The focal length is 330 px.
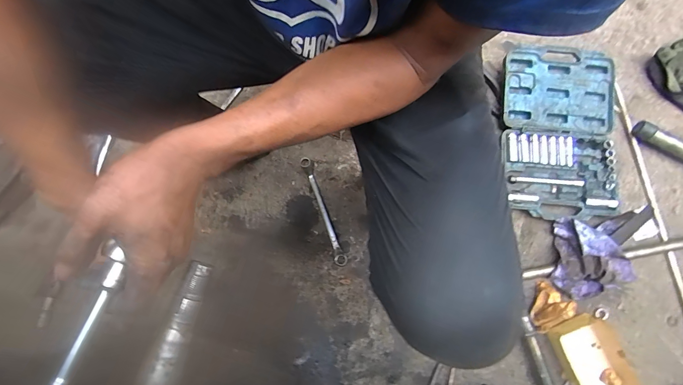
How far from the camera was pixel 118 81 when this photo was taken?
0.37 m

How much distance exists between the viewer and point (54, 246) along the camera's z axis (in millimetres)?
728

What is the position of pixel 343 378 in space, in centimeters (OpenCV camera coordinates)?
(0.4, 37.3, 66.2)

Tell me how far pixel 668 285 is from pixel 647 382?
0.19 meters

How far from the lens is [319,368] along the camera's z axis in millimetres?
662

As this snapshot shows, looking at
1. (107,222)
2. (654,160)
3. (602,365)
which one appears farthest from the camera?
(654,160)

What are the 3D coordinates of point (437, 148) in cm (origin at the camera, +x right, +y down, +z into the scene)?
(9.1, -4.1, 31.3)

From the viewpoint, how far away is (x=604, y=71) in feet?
2.38

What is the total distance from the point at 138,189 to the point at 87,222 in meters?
0.04

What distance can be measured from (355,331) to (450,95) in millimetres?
521

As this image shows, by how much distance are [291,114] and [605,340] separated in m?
0.76

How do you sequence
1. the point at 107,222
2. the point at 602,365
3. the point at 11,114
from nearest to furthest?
the point at 107,222, the point at 11,114, the point at 602,365

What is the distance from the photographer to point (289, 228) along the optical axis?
0.72m

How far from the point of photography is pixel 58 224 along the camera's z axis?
73.5cm

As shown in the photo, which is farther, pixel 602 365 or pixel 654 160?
pixel 654 160

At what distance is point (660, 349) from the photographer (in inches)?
25.57

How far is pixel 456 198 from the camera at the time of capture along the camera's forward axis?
0.916ft

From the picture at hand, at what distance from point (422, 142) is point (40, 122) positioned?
35.4 centimetres

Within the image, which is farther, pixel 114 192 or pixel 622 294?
pixel 622 294

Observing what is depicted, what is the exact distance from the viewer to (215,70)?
431mm

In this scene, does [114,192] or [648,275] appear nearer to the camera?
[114,192]

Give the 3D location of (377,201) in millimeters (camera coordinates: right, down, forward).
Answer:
(37, 9, 337)

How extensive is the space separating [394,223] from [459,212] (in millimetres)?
60
